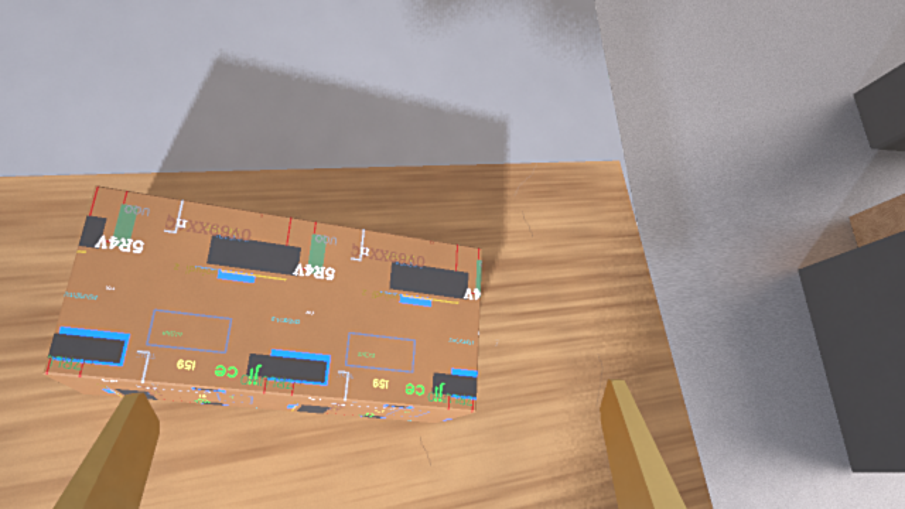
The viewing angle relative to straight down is 26°.
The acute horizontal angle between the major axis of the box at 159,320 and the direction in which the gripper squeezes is 5°.
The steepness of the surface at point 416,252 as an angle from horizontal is 0°.
